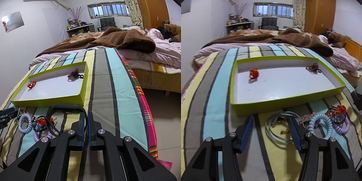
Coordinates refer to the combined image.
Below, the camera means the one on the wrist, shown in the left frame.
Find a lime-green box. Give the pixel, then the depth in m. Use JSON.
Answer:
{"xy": [46, 102], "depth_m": 0.183}

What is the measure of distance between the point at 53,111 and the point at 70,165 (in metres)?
0.096

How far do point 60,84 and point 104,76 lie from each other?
13.5cm

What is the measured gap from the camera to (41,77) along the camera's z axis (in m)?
0.316

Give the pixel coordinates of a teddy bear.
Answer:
(173,31)

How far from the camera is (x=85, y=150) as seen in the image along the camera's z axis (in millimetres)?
110

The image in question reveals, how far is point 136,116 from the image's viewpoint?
0.440 feet

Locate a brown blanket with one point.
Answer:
(124, 37)

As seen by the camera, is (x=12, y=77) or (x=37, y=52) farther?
(x=37, y=52)

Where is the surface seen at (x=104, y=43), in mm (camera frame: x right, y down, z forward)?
(109, -355, 573)

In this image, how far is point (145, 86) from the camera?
0.521 metres

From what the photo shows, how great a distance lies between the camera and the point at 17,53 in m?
0.917

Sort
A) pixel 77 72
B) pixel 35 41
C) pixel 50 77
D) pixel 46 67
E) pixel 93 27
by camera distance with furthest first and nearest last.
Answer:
pixel 93 27 > pixel 35 41 > pixel 46 67 > pixel 50 77 > pixel 77 72

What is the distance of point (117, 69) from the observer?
248 millimetres

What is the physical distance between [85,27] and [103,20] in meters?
0.581

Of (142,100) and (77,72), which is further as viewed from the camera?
(77,72)

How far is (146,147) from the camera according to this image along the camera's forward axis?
0.285 ft

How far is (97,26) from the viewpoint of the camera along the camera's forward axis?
2.091 metres

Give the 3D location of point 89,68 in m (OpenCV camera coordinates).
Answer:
(-0.002, -0.077, 0.295)

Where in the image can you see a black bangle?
(64, 109)
